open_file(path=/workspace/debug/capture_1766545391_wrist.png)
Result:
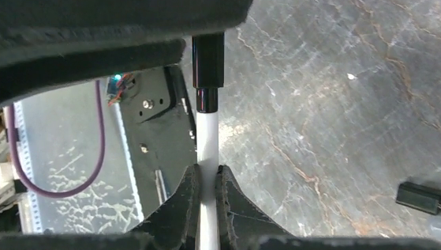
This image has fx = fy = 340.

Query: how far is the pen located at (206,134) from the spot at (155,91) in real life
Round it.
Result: Looks like 25 cm.
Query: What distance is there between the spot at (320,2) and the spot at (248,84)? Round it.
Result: approx 9 cm
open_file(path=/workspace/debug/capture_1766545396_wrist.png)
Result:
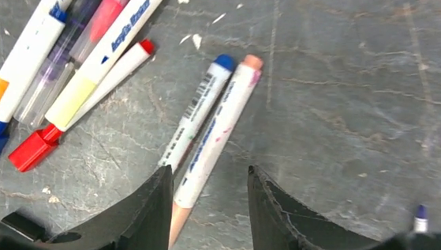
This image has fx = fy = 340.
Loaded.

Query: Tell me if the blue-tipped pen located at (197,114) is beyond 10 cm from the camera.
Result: yes
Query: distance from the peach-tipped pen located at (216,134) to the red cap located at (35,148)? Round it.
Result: Roughly 10 cm in a straight line.
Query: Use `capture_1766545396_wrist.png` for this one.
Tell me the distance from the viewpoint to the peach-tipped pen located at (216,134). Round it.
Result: Roughly 19 cm from the viewpoint.
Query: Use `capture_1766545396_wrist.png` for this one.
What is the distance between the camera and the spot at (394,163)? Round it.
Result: Roughly 20 cm.
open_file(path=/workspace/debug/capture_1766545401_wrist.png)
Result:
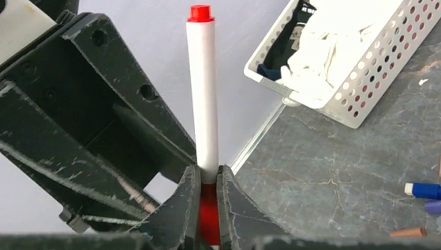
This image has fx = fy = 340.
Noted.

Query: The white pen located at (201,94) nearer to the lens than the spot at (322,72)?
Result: yes
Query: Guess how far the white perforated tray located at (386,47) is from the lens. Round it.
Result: 41 cm from the camera.
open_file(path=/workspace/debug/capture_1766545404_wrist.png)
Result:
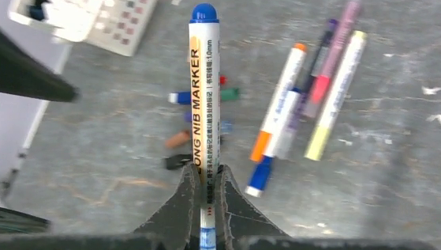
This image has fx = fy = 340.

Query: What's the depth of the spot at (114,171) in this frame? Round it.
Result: It's 44 cm away.
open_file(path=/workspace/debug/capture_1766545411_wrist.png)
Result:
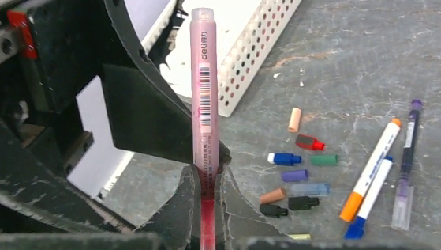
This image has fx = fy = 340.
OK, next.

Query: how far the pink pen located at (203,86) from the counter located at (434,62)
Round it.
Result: roughly 35 cm
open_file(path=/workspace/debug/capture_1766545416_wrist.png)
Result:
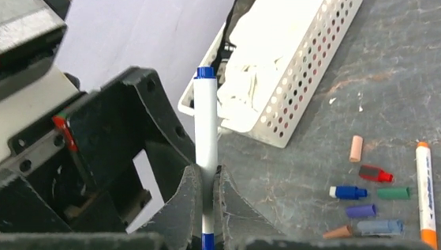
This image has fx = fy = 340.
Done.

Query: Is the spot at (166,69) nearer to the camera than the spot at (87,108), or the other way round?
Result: The spot at (87,108), by the look of it.
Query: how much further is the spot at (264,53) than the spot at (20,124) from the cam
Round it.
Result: The spot at (264,53) sits 33 cm further back.
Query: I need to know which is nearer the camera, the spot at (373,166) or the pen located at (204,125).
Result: Going with the pen located at (204,125).
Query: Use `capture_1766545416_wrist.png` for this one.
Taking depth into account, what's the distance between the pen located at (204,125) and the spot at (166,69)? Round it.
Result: ~50 cm
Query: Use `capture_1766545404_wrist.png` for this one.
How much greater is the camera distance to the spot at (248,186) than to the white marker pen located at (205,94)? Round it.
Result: Looks like 21 cm.
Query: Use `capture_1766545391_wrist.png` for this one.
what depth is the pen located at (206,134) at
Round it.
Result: 14 cm from the camera.
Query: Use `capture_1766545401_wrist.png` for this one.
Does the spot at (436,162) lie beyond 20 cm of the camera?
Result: yes
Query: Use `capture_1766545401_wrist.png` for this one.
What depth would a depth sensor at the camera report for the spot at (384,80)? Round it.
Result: The camera is 43 cm from the spot at (384,80).
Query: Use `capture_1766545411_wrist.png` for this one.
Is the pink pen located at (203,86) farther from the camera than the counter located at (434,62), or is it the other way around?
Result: the counter
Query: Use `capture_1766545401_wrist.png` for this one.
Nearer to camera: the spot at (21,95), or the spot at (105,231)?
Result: It's the spot at (21,95).
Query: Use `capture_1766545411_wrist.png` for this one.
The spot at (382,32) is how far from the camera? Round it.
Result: The spot at (382,32) sits about 45 cm away.
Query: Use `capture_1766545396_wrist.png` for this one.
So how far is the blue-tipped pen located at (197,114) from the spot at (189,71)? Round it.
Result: My estimate is 3 cm.
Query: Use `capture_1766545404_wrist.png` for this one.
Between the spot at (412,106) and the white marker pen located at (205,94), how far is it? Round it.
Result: My estimate is 23 cm.
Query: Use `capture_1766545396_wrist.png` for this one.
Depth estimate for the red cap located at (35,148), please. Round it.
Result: 19 cm, roughly.
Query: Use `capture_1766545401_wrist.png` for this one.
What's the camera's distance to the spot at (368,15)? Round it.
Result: Around 42 cm.
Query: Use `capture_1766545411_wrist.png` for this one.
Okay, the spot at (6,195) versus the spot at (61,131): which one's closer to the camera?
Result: The spot at (6,195) sits closer.
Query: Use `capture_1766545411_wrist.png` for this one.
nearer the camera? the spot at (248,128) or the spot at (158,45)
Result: The spot at (248,128) is closer to the camera.
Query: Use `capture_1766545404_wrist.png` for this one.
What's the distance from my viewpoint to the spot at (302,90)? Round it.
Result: Depth: 33 cm.
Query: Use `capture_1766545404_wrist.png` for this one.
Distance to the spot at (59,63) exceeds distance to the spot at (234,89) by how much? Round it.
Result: 19 cm farther.
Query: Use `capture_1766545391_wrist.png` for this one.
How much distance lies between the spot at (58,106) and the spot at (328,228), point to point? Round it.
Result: About 48 cm, straight-line.
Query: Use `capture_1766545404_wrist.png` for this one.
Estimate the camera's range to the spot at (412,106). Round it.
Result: I'd estimate 28 cm.
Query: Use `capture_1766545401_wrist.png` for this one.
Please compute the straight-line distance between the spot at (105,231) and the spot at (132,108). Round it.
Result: Straight line: 7 cm.
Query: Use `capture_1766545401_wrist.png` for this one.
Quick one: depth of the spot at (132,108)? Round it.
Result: That's 16 cm.
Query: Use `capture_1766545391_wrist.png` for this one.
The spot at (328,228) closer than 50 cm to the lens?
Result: yes
